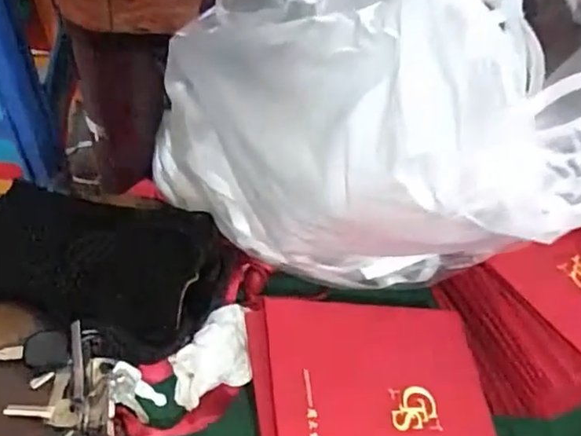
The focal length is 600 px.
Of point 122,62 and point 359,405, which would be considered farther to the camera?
point 122,62

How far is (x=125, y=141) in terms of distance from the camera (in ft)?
3.527

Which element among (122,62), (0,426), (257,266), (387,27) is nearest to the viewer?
(387,27)

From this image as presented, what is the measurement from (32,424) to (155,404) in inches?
3.30

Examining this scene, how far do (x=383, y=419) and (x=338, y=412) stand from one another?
29mm

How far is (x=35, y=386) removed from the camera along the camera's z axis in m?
0.395

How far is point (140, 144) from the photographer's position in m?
1.074

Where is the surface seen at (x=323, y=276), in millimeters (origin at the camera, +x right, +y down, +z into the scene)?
(20, 38, 390)

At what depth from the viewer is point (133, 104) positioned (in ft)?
3.360

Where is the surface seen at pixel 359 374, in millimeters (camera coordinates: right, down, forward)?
(42, 98, 373)

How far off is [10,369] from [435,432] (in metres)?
0.288

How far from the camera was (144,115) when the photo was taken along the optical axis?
103.8 cm

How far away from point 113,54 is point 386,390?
0.759 m

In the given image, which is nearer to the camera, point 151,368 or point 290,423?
point 290,423

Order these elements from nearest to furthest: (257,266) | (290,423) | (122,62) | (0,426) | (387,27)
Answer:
(387,27)
(290,423)
(0,426)
(257,266)
(122,62)

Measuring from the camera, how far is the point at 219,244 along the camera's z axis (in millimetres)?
454

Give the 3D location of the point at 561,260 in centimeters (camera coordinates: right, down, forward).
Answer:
(17.9, 2.9, 41.8)

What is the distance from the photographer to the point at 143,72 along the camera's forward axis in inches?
38.50

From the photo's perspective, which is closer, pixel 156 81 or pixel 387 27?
pixel 387 27

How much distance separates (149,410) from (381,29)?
11.91 inches

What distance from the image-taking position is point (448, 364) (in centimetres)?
39.0

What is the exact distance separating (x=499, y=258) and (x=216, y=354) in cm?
20.1

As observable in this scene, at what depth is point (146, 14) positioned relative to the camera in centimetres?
39.5
